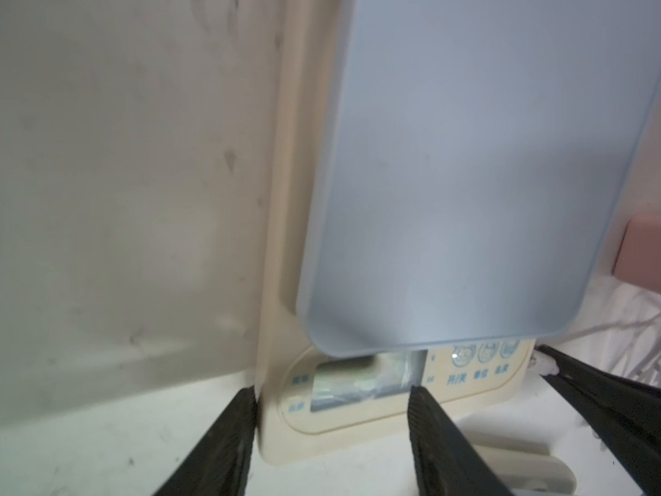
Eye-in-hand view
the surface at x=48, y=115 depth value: 0.069 metres
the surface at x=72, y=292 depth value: 0.082 metres
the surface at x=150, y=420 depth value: 0.100 metres
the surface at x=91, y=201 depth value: 0.077 metres
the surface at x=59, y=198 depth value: 0.075 metres
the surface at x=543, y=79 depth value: 0.077 metres
